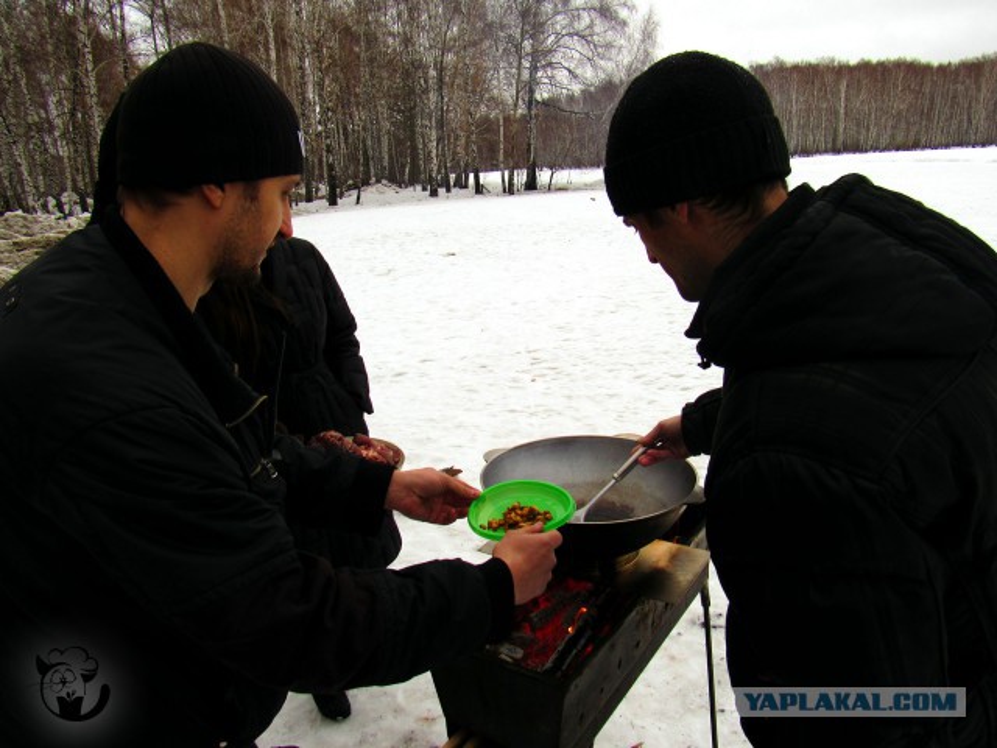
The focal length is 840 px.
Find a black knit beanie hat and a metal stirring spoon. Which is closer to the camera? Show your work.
Black knit beanie hat: at (690, 134), depth ≈ 109.3 cm
Metal stirring spoon: at (617, 477), depth ≈ 149.1 cm
Comparison: 109.3 < 149.1
Answer: black knit beanie hat
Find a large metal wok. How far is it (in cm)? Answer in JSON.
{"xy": [589, 474], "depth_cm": 162.0}
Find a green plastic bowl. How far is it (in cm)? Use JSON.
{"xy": [522, 496], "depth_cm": 143.0}
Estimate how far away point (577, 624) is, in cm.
133.5
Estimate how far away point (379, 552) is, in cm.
188.2
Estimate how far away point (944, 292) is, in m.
0.908
